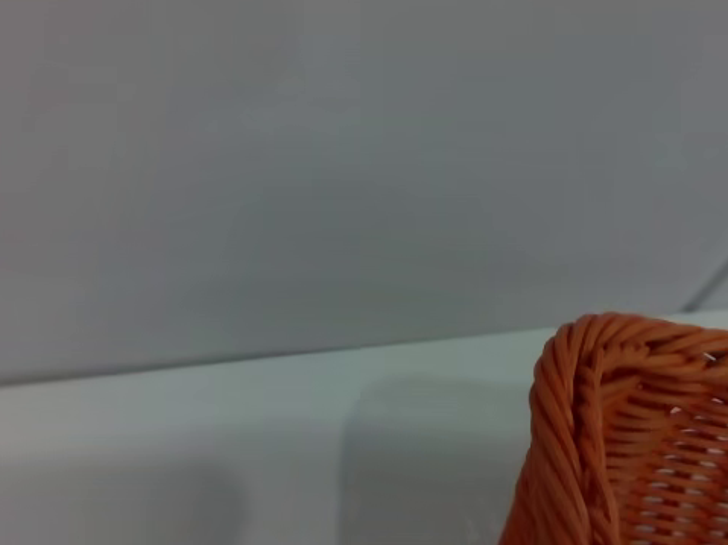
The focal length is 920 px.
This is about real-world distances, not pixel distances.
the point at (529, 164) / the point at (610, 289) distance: 4.2 inches
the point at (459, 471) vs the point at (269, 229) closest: The point at (269, 229)
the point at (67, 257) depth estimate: 10.9 inches
